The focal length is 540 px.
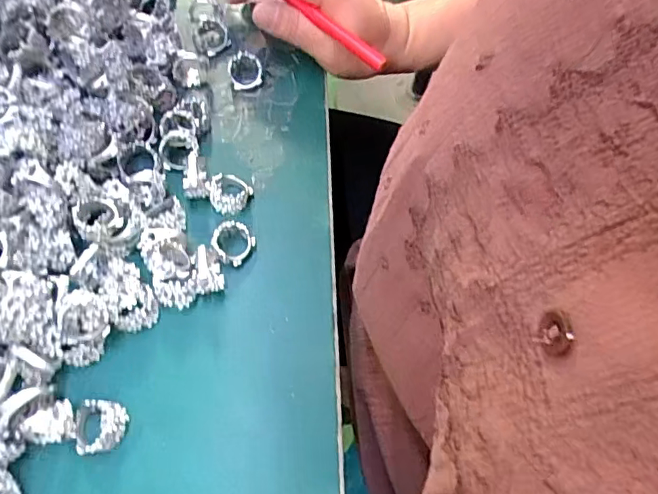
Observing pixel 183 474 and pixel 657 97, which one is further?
pixel 183 474

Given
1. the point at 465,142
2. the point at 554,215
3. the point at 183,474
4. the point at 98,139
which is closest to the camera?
the point at 554,215

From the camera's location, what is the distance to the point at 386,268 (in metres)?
0.24

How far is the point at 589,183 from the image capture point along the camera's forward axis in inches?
5.96

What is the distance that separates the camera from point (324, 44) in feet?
1.09

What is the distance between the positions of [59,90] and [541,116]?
0.799 feet

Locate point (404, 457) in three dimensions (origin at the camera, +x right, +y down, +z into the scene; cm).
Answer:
(4.0, 11.3, 29.3)

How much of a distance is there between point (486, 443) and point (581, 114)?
101mm

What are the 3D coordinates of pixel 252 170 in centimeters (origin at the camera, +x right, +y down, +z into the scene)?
(-4.6, -4.6, 31.8)

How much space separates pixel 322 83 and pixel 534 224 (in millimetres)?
226

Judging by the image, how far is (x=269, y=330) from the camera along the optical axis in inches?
10.79

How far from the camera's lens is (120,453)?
245 millimetres

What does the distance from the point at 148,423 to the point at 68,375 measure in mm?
48

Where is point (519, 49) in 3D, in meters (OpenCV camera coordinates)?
(0.061, -0.064, 0.174)

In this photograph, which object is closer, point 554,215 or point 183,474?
point 554,215

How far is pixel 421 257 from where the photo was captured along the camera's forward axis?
224mm

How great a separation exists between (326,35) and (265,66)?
47 mm

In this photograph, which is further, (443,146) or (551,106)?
(443,146)

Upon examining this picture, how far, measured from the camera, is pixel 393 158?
9.18 inches

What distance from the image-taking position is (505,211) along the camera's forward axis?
0.17 m

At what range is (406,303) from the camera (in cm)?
23.9

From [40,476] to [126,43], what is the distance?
244 mm

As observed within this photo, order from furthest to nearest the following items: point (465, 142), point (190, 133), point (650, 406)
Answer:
point (190, 133) > point (465, 142) > point (650, 406)
